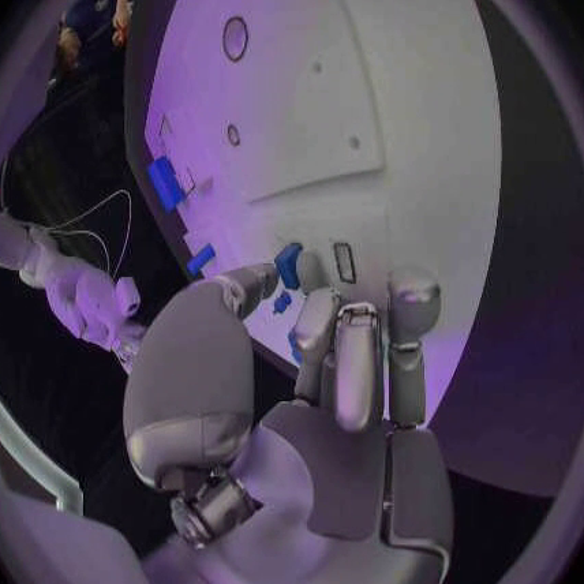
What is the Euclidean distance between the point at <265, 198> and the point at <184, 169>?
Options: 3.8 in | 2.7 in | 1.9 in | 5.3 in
3.8 in
